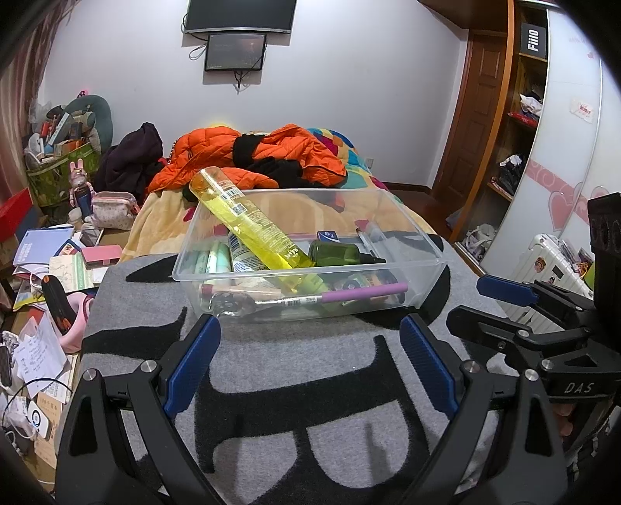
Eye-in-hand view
distance camera the purple pen seen at 365,291
~0.23 m.
Work out which of the pink pouch seen at 113,210 and the tall yellow bottle seen at 248,225 is closer to the camera.
The tall yellow bottle.
As seen in the photo, which lies farther from the camera: the spot at 266,149 or the dark green bottle seen at 338,253?
The spot at 266,149.
Compute the depth difference, the spot at 406,88 minus the spot at 422,373.
~1.57 m.
Say whether the spot at 403,196 is located less than 4 m from the camera that shot this. True or false?
True.
